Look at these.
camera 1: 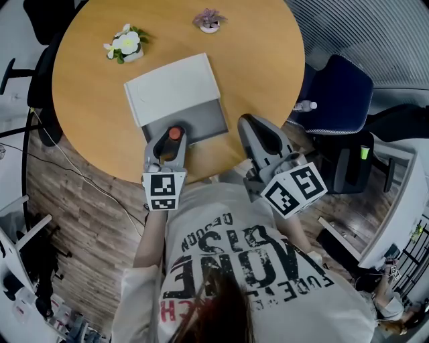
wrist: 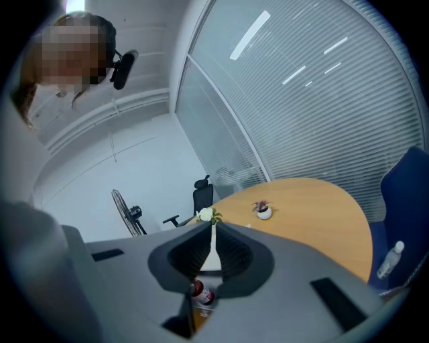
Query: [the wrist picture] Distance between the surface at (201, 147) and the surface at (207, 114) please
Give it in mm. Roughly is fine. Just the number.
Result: 554
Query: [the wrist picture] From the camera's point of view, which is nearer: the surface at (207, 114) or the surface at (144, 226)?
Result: surface at (207, 114)
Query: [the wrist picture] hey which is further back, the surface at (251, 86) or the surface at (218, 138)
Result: surface at (218, 138)
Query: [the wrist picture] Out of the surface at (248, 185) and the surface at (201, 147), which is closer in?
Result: surface at (248, 185)
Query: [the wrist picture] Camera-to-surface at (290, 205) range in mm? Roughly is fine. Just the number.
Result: 381
